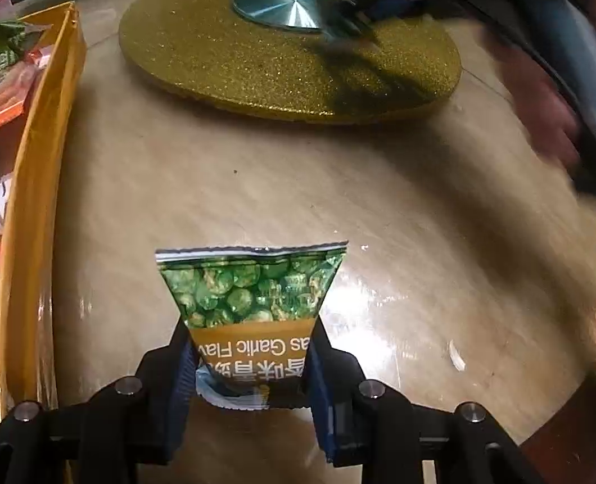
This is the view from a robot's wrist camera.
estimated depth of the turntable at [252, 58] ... 22.1 centimeters.
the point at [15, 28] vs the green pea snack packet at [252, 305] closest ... The green pea snack packet at [252, 305].
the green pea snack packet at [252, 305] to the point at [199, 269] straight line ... 1.8 centimeters.
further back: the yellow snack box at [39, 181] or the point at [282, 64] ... The point at [282, 64].
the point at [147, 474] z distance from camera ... 11.5 centimeters.
